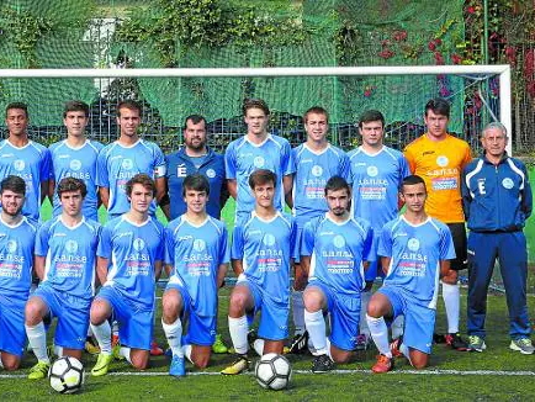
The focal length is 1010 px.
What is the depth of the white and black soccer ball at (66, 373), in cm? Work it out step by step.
Opposite edges: (66, 356), (66, 393)
Actual span ≈ 20.4 cm
Span in pixels = 393 − 356 = 37 px
Distance from the camera = focal length × actual span ÷ span in pixels = 1010 × 20.4 ÷ 37 = 556.9 cm
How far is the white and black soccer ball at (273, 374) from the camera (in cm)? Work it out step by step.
Opposite edges: (273, 353), (273, 390)
Actual span ≈ 20.1 cm
Span in pixels = 390 − 353 = 37 px
Distance from the camera = focal length × actual span ÷ span in pixels = 1010 × 20.1 ÷ 37 = 548.7 cm
